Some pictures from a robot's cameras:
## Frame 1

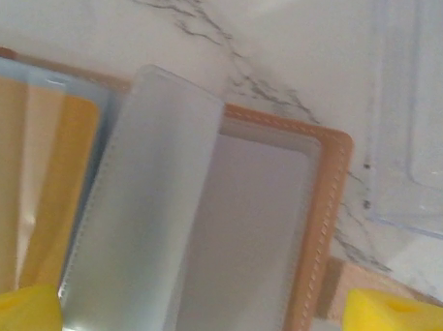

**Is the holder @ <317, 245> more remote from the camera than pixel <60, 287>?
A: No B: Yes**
B

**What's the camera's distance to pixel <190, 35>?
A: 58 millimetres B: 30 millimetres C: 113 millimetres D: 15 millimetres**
C

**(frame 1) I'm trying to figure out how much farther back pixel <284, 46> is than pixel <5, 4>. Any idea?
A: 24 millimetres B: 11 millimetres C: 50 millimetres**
A

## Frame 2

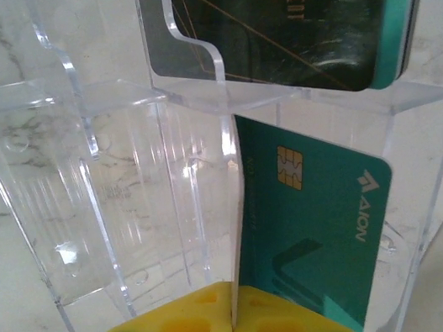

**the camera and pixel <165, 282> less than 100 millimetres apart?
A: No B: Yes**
A

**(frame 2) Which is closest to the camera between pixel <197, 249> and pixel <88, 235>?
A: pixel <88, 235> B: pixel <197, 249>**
A

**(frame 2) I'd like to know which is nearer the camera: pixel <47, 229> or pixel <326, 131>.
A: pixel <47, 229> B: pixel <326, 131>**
A

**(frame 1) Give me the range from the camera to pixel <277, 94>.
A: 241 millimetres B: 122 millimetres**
B

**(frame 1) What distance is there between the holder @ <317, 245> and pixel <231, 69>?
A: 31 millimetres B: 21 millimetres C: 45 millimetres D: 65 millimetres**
D

